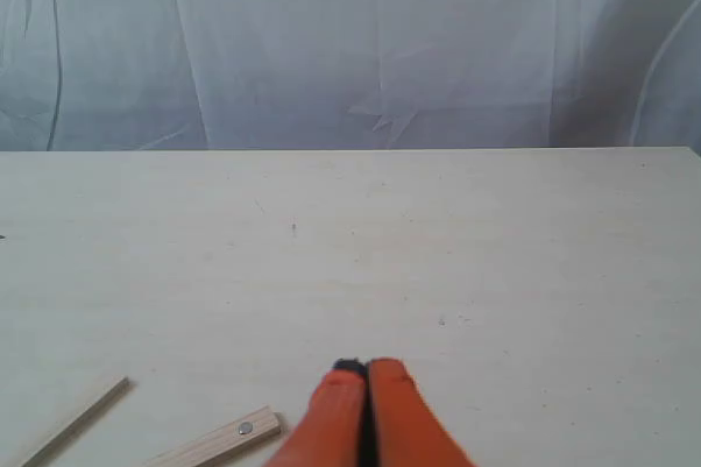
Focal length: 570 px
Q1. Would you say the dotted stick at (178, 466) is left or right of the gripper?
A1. left

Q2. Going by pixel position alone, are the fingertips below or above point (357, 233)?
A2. Below.

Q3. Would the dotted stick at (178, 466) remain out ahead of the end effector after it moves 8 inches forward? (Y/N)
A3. N.

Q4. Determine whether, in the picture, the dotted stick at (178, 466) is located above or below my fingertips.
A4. Below.

